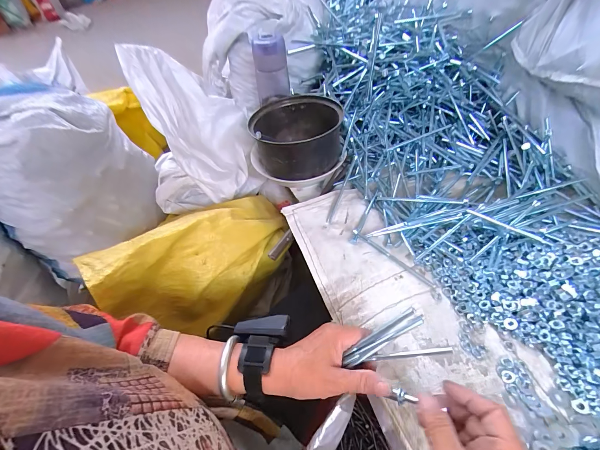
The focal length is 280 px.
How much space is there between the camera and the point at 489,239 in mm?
438

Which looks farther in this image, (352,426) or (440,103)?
(352,426)

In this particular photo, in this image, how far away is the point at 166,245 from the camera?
42.9 cm

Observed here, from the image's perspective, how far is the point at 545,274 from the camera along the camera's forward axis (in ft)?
1.229

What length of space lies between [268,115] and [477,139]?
0.422 metres

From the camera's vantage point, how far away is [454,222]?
0.446m

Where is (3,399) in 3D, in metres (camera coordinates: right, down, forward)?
(-0.163, 0.095, 0.152)

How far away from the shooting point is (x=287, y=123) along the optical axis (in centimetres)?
54.0

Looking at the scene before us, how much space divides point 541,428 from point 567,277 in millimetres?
186

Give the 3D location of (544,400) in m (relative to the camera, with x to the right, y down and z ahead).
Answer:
(0.278, 0.200, 0.316)

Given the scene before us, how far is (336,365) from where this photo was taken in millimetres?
298

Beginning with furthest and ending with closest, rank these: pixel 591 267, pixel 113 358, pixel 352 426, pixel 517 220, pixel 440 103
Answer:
pixel 352 426, pixel 440 103, pixel 517 220, pixel 591 267, pixel 113 358

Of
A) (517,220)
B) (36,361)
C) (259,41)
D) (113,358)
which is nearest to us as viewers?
(36,361)

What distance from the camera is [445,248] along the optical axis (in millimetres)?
446

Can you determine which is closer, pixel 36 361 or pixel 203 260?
pixel 36 361

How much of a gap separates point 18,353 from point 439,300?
0.450 metres

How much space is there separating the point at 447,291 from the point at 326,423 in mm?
279

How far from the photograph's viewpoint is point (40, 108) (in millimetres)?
429

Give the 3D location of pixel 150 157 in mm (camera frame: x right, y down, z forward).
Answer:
(-307, -138, 572)

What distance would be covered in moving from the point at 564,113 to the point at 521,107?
0.206 feet

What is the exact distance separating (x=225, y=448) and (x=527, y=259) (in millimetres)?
443

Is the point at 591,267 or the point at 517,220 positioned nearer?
the point at 591,267

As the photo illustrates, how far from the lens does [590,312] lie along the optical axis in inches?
13.39
